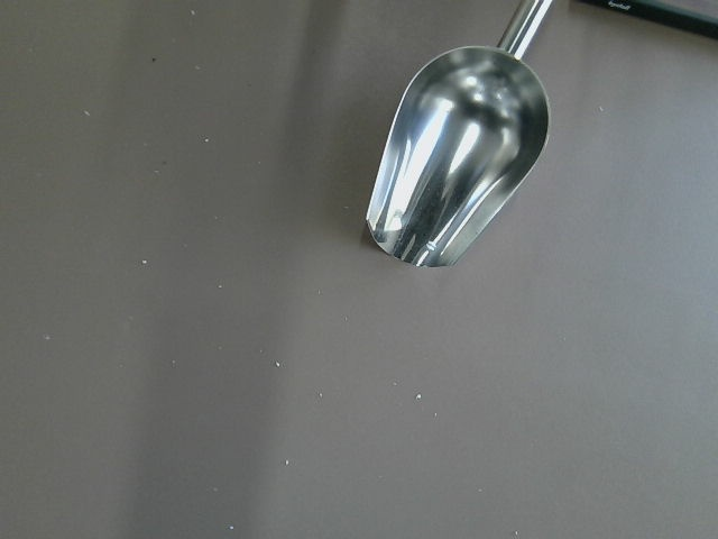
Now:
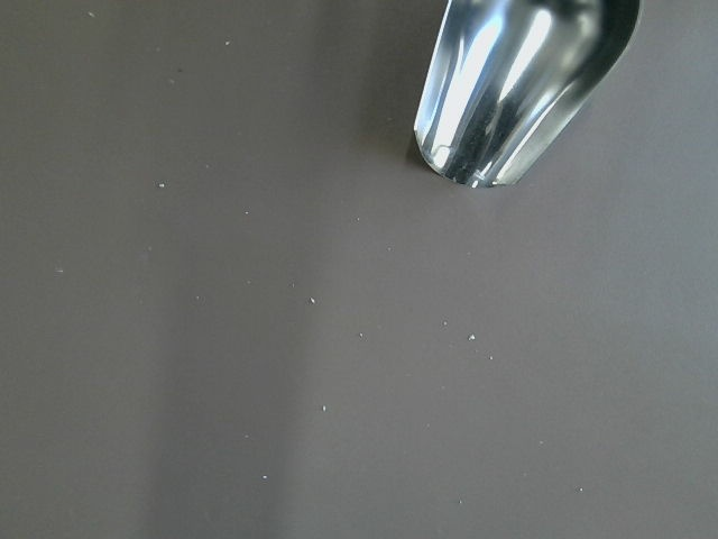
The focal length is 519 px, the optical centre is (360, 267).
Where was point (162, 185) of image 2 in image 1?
[144, 262]
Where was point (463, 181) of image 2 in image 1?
[410, 260]
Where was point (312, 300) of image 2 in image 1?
[277, 364]
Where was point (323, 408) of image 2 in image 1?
[286, 462]
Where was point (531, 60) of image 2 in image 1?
[464, 162]
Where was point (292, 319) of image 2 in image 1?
[259, 381]
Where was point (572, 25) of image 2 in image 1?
[497, 134]
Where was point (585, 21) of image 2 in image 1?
[506, 132]
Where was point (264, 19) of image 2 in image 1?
[239, 120]
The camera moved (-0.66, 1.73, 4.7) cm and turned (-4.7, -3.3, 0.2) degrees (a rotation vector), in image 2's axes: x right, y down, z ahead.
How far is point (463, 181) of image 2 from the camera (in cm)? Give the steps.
In image 1: (410, 260)
Lens distortion: small
Without the rotation = (410, 260) rotated by (4.7, 3.3, -0.2) degrees = (441, 217)
Shift in y = 217 - 181 = 36 px
Pixels from centre = 217 - 267 = -50 px
Depth = (focal length · move down - pixels from centre · move ahead) / shift = (519 · 1.73 - (-50) · 4.7) / 36 = (897.87 - (-235)) / 36 = 1132.87 / 36 = 31.5 cm
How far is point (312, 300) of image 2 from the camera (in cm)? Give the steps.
In image 1: (277, 364)
Lens distortion: small
Without the rotation = (277, 364) rotated by (4.7, 3.3, -0.2) degrees = (308, 320)
Shift in y = 320 - 300 = 20 px
Pixels from centre = 320 - 267 = 53 px
Depth = (focal length · move down - pixels from centre · move ahead) / shift = (519 · 1.73 - 53 · 4.7) / 20 = (897.87 - 249.1) / 20 = 648.77 / 20 = 32.4 cm
